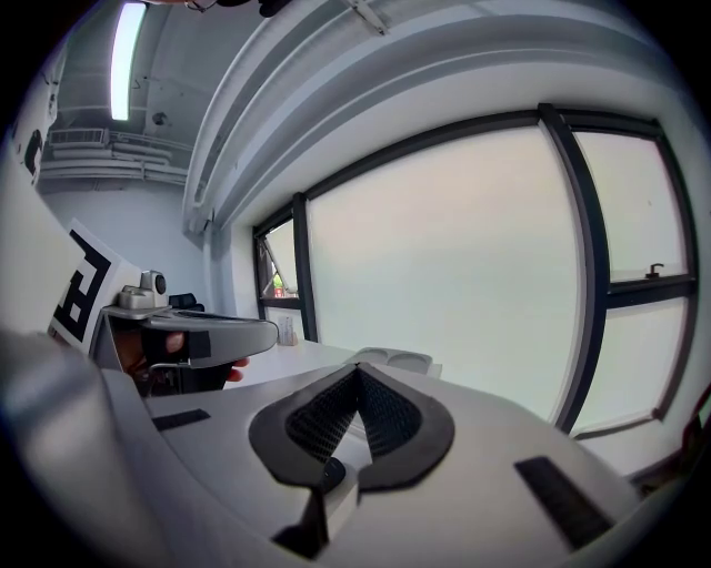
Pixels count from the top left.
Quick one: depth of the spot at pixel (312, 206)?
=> roughly 1.236m
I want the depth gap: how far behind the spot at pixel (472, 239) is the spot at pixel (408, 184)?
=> roughly 0.144m
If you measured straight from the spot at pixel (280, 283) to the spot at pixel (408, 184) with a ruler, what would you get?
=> roughly 1.439m
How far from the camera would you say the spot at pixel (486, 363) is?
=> roughly 0.651m
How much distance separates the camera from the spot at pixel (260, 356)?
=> roughly 0.612m
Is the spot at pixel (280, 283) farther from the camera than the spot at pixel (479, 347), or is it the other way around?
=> the spot at pixel (280, 283)
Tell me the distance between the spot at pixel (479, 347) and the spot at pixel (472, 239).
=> roughly 0.513m
